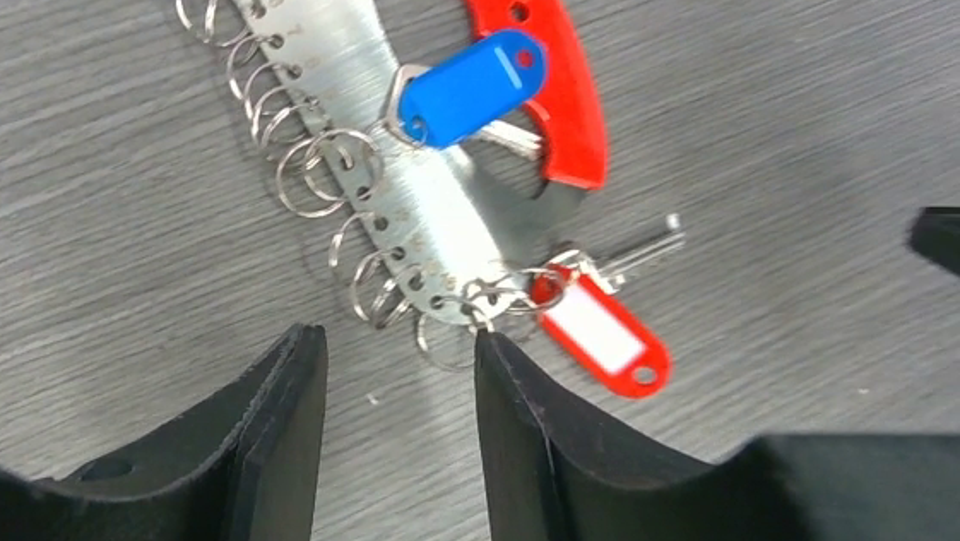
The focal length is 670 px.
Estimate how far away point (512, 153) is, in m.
0.210
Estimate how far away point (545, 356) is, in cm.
21.2
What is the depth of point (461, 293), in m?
0.206
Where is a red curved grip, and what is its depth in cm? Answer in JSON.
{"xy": [553, 16], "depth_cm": 20.7}
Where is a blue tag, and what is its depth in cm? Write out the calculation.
Position in the image: (473, 91)
Edges: (401, 130), (543, 49)
Size in the image = √((543 − 401)² + (130 − 49)²) = 163 px
True size ≈ 5.0 cm
Distance = focal length × true size ÷ size in the image = 670 × 5.0 ÷ 163 = 20.6 cm
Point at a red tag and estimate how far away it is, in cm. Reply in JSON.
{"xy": [604, 334], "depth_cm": 20.6}
